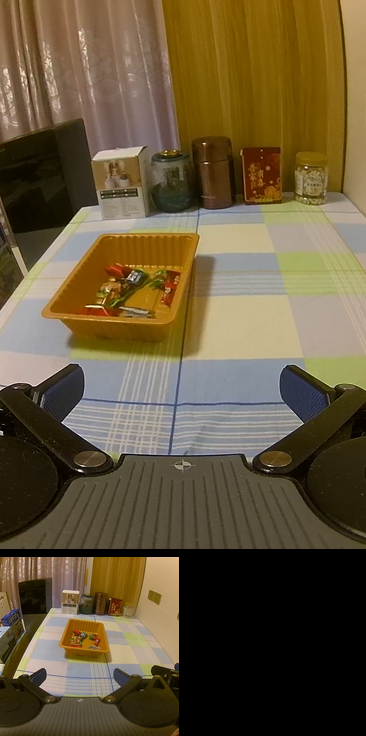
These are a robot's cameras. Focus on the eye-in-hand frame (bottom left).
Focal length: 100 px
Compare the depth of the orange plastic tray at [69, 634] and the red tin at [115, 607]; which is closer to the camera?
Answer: The orange plastic tray
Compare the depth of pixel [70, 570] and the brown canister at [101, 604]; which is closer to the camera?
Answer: The brown canister at [101, 604]
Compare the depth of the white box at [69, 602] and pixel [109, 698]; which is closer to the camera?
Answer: Pixel [109, 698]
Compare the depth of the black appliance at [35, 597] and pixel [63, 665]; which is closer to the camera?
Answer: Pixel [63, 665]
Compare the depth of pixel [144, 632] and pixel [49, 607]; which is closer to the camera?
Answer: Pixel [144, 632]
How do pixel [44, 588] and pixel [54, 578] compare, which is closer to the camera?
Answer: Pixel [44, 588]
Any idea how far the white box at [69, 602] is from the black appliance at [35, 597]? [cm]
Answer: 41.4 cm
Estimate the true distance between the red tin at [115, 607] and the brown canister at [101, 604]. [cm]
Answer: 13.6 cm
